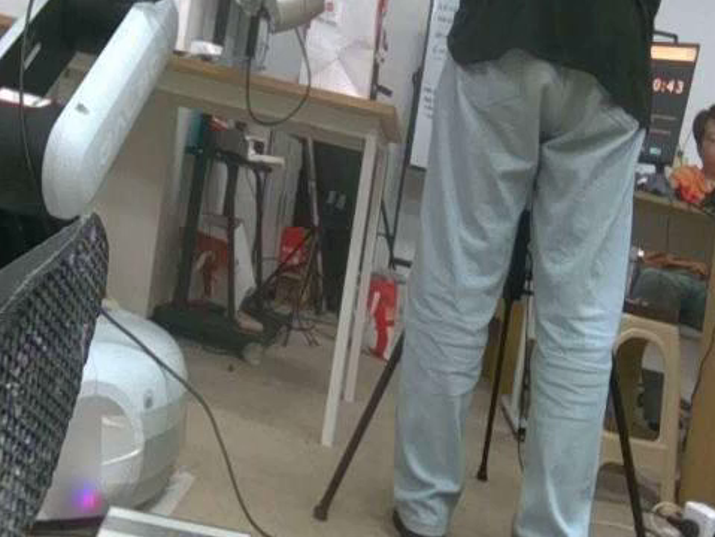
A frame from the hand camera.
Query: Is point (154, 498) nearer than 1.8 m to the camera or not?
Result: yes
Query: Say the depth of point (294, 276). [m]
Result: Roughly 3.95 m.
Query: Taking depth into account, what's the distance between point (155, 472) and point (197, 258)? [m]
Result: 1.60 m
Query: How far is point (585, 45) from where the picture was taken? [m]
Result: Somewhere near 1.30 m.
